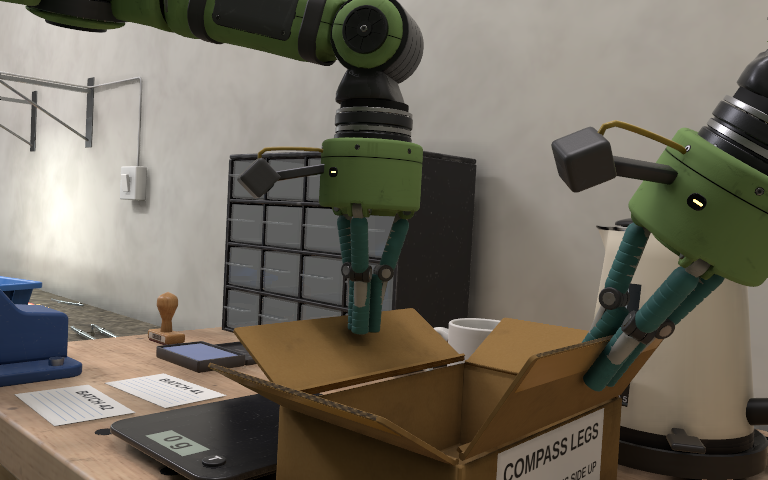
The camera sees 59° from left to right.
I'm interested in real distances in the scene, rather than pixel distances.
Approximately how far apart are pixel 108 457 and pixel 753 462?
54.9 cm

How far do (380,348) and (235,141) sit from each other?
0.985 metres

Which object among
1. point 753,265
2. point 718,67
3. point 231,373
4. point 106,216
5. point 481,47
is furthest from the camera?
point 106,216

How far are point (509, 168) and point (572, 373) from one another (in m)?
0.611

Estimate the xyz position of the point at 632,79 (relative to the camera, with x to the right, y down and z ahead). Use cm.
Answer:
(31.2, -20.2, 85.2)

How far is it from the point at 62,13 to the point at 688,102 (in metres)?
0.674

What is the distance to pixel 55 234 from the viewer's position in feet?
6.974

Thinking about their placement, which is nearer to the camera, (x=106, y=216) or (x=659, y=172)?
(x=659, y=172)

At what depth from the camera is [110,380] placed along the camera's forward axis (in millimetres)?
799

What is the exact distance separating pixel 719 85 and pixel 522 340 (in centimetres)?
40.6

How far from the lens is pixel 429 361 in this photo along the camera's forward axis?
1.894 ft

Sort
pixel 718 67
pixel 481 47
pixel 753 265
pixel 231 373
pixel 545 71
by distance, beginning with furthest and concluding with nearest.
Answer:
1. pixel 481 47
2. pixel 545 71
3. pixel 718 67
4. pixel 231 373
5. pixel 753 265

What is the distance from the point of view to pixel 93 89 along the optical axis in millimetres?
1937

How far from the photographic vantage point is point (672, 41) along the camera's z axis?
81.8cm

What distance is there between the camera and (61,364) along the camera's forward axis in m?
0.800

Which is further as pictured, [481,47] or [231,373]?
[481,47]

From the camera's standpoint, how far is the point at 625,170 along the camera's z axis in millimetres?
348

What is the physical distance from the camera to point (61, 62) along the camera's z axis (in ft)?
6.904

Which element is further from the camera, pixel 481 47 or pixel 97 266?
pixel 97 266

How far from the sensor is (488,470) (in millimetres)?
382

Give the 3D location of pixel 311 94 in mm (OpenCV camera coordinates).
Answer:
(-137, -275, 1280)

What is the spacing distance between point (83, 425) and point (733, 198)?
578 millimetres

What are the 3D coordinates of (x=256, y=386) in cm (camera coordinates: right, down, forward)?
(-7.5, 8.6, 39.6)
